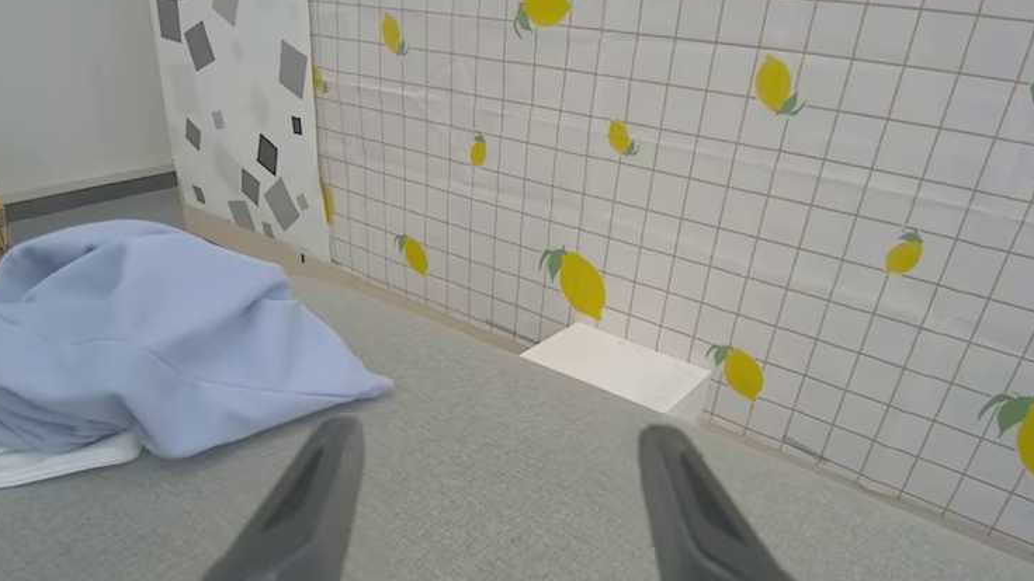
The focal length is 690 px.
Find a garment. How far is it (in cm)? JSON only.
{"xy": [82, 359], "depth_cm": 32.3}
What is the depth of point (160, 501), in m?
0.338
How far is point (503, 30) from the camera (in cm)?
94.4
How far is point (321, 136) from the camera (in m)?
1.263
